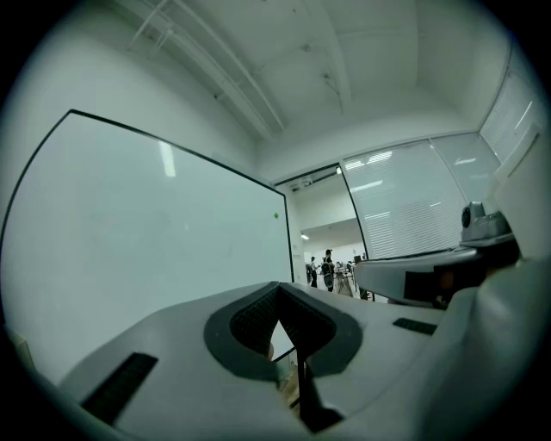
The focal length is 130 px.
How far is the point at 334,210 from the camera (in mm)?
3198

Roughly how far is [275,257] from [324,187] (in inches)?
131.00

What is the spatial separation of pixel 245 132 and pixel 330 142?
1.39 m

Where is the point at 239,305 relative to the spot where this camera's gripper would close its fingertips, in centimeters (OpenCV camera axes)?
(-2.9, -0.5, -4.6)

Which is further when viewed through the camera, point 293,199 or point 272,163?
point 293,199

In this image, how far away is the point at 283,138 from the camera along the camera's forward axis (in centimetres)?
190.6

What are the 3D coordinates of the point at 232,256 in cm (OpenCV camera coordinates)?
(-16.1, 13.6, 45.8)

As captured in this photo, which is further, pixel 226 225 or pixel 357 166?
pixel 357 166

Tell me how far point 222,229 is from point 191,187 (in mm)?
191

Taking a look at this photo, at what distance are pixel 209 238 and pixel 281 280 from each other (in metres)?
0.39

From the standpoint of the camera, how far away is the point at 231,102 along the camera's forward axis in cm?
146.1

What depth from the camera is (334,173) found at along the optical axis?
11.020 ft

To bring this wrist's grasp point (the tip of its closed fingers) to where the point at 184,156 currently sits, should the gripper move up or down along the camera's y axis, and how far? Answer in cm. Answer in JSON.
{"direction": "up", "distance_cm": 29.8}

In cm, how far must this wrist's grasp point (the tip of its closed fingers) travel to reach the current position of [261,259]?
46.2

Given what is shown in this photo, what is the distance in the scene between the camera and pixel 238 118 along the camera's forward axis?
1.71 meters

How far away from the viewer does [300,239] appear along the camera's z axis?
11.085 feet

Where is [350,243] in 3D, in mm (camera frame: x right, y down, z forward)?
(2244, 715, 3571)

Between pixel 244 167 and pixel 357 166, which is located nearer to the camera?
pixel 357 166

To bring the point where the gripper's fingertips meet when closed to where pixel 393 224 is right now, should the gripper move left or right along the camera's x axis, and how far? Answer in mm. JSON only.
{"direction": "right", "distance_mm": 1110}

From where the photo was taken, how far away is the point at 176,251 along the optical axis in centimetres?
32.2

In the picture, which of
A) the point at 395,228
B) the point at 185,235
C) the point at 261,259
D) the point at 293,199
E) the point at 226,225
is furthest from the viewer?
the point at 293,199

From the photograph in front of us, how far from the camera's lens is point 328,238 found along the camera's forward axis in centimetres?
389.9

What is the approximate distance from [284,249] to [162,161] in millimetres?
662

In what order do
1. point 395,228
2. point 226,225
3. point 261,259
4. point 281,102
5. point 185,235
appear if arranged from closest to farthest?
point 185,235
point 226,225
point 261,259
point 395,228
point 281,102

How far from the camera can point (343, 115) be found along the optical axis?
4.935 feet

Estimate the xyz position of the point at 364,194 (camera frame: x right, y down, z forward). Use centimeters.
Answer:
(91.0, -26.3, 117.8)

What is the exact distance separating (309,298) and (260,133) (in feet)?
7.83
